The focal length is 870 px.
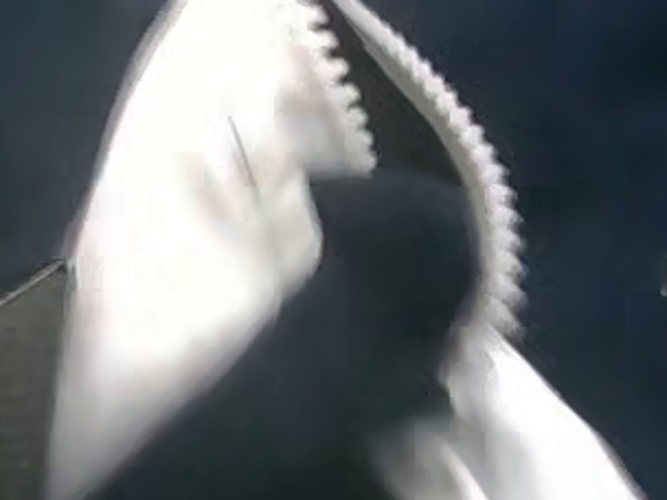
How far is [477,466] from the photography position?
0.114m

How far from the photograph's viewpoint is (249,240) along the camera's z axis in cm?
10.6

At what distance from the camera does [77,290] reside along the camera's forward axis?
9.7 centimetres

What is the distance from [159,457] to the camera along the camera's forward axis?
9.4 centimetres

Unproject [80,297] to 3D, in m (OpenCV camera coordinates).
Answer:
(-0.029, 0.005, 0.098)

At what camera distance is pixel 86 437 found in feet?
0.300

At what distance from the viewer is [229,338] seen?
10.1 centimetres

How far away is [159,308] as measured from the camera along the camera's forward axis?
10.0 centimetres

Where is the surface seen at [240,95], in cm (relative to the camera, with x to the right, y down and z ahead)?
(-1.2, -2.0, 11.2)

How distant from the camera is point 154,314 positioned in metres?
0.099

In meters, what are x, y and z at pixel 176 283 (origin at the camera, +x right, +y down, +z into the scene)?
(-0.019, 0.004, 0.102)

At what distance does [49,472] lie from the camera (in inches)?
3.50
